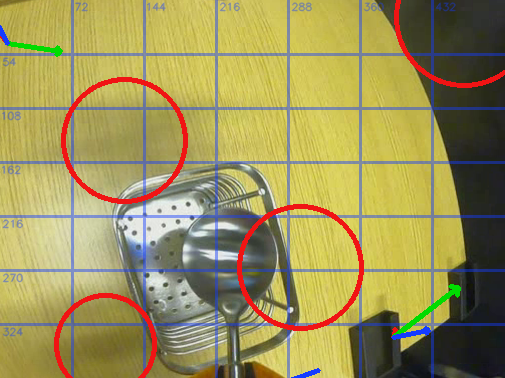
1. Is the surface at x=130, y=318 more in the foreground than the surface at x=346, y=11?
yes
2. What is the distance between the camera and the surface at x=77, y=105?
23.6 centimeters
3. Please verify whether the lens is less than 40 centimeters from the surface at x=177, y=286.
yes
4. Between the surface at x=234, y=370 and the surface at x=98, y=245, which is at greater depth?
the surface at x=98, y=245
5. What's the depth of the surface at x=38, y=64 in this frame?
22.7 centimeters
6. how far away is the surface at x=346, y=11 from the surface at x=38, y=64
40.3 centimeters
